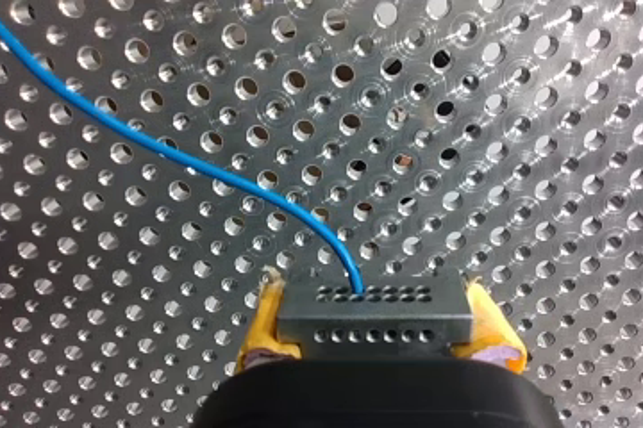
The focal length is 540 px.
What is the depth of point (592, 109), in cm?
22.2
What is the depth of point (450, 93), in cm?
22.0
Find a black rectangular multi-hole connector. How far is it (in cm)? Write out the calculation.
Pixel: (402, 320)
Opposite edges: (278, 319), (469, 311)
Span in pixels = √((469 − 278)² + (319 − 311)²) = 191 px
Physical span ≈ 4.2 cm
Depth = focal length × physical span / span in pixels = 540 × 4.2 / 191 = 11.9 cm
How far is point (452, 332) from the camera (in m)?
0.118
